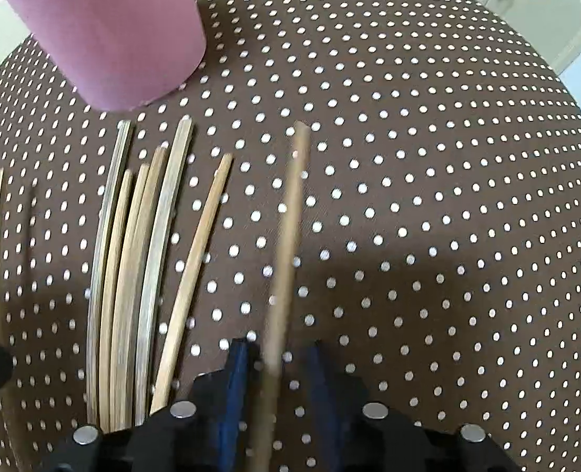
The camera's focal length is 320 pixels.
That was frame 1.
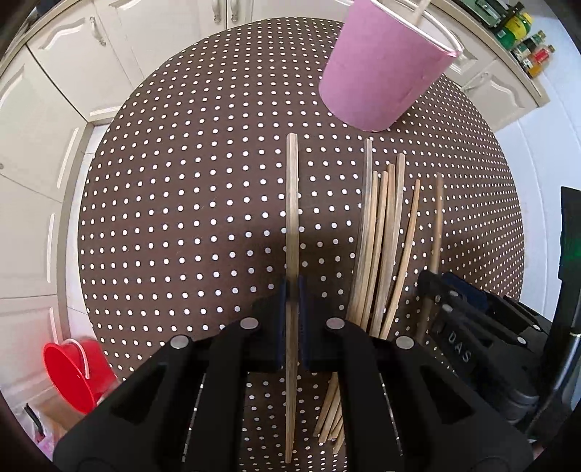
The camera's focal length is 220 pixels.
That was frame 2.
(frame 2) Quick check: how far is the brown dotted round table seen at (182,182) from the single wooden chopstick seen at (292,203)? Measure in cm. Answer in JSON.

{"value_cm": 7.4}

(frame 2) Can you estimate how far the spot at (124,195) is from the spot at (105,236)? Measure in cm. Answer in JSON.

{"value_cm": 3.2}

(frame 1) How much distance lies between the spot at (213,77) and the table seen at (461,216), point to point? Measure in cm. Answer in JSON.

{"value_cm": 13.1}

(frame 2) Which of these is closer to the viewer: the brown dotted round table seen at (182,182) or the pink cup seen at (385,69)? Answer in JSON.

{"value": "pink cup"}

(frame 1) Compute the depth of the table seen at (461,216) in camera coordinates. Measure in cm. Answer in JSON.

{"value_cm": 12.7}

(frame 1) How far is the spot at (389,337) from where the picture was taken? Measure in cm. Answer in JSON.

{"value_cm": 11.4}

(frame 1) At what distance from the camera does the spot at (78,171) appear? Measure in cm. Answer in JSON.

{"value_cm": 13.0}

